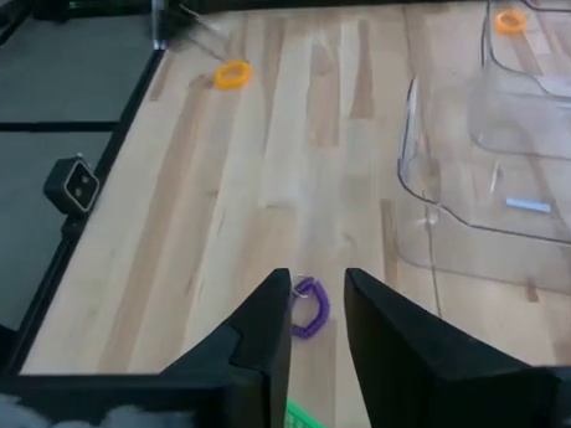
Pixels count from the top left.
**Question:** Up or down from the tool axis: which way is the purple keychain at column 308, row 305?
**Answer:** down

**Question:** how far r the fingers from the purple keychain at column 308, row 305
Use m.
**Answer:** 0.259

